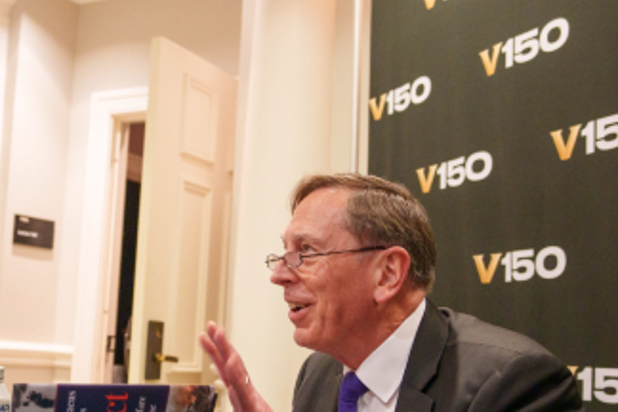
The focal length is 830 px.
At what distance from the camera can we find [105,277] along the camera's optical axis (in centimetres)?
508

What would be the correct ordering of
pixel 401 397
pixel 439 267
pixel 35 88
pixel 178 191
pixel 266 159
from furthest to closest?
pixel 35 88 → pixel 178 191 → pixel 266 159 → pixel 439 267 → pixel 401 397

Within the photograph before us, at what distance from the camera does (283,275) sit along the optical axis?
157 cm

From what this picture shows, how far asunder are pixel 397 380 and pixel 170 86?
3038 mm

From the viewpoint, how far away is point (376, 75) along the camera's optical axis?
2.90m

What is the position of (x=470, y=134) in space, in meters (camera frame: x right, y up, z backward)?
(0.44, 0.20, -2.49)

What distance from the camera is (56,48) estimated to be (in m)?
5.25

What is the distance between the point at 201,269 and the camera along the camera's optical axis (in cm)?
459

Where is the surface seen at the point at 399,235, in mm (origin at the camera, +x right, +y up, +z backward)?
(154, -56, -1545)

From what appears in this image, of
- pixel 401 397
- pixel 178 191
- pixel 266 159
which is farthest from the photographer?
pixel 178 191

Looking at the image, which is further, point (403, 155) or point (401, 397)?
point (403, 155)

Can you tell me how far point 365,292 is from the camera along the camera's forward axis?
1.50 meters

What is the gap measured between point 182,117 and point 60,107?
4.36 feet

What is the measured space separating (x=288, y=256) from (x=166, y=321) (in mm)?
2859

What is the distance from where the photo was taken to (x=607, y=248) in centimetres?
207

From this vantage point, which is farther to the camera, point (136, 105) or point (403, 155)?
point (136, 105)

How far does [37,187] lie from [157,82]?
4.74ft

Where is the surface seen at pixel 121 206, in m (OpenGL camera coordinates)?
(-1.21, 0.00, -5.19)

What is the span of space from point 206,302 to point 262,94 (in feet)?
5.16

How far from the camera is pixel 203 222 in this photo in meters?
4.59

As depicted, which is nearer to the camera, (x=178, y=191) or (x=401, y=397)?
(x=401, y=397)

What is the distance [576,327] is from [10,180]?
12.2 feet

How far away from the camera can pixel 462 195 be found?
2483 mm
